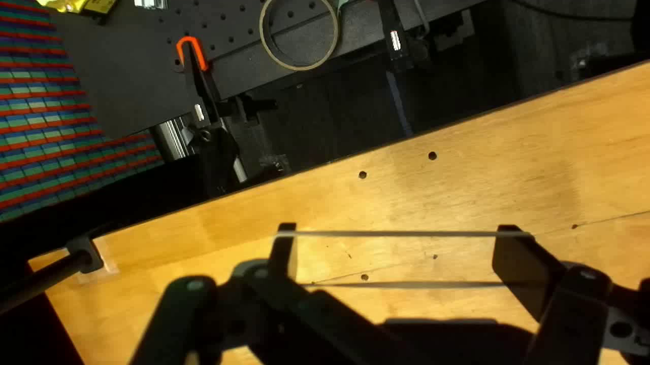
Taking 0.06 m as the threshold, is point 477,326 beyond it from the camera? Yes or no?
yes
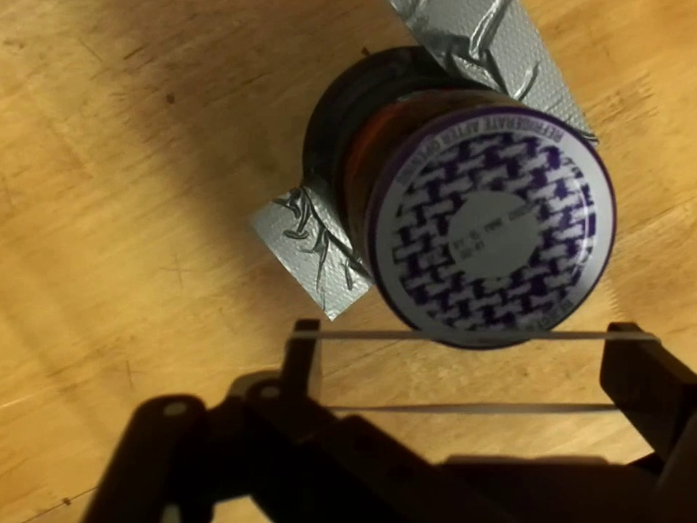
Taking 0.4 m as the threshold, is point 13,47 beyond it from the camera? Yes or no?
no
